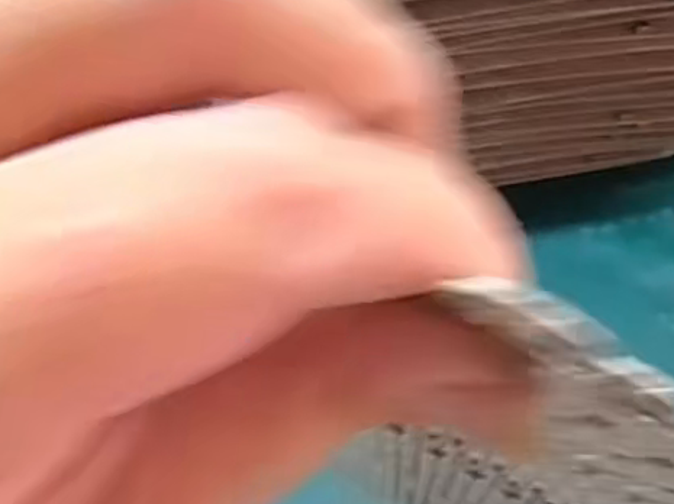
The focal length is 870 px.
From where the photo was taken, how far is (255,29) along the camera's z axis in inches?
3.10

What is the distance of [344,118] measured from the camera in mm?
86

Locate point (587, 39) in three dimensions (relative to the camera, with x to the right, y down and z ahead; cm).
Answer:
(13.6, -11.5, 45.4)

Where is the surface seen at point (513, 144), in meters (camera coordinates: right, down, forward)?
(0.104, -0.064, 0.502)

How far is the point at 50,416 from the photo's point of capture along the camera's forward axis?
0.074 metres

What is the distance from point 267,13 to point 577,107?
442 millimetres

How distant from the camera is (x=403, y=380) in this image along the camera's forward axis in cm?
9.9

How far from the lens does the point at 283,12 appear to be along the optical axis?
8.0cm

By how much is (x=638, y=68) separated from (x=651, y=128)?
55 mm

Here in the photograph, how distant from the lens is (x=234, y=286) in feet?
0.242

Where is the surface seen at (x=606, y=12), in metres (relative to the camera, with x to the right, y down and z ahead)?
(0.143, -0.127, 0.441)

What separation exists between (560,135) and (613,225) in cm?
6.7

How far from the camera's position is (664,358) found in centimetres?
47.9

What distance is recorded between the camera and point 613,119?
503 millimetres

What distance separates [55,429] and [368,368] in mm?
35

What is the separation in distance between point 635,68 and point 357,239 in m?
0.442

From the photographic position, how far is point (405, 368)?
0.324 feet
